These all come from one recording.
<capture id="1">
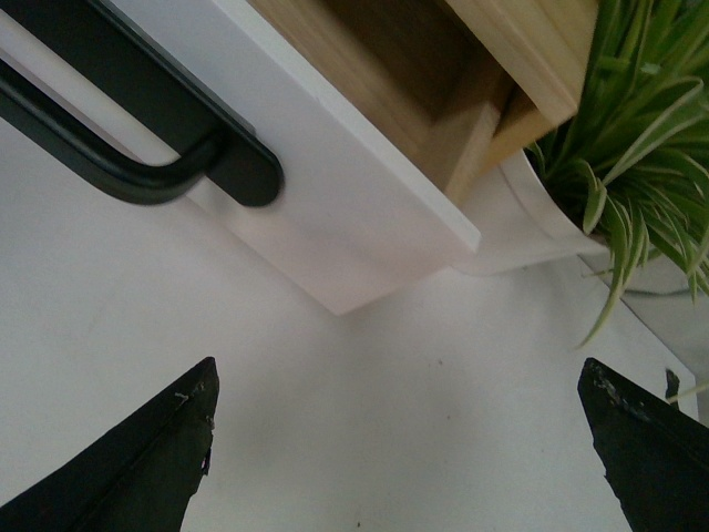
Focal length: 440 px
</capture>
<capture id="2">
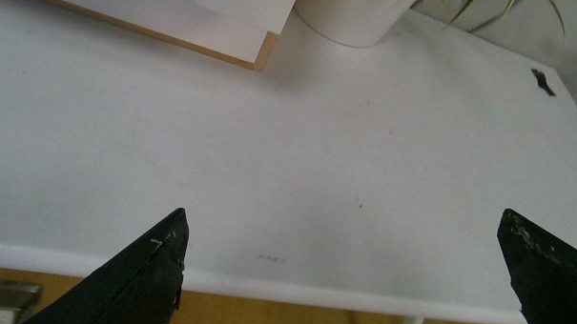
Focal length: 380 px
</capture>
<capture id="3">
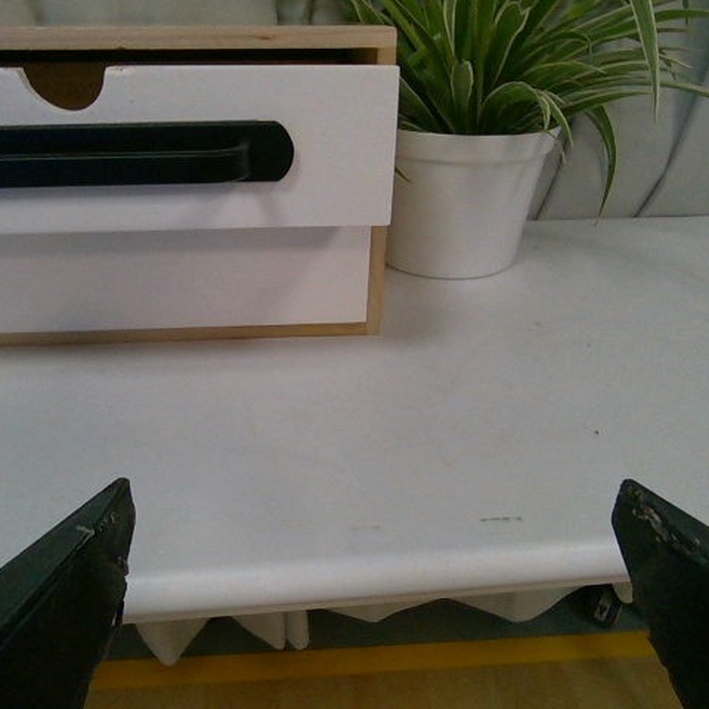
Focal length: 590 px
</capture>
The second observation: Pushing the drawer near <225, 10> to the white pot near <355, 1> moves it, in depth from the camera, farther
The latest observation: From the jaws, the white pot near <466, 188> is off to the right as seen in the photo.
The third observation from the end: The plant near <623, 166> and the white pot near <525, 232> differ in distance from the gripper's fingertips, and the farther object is the white pot.
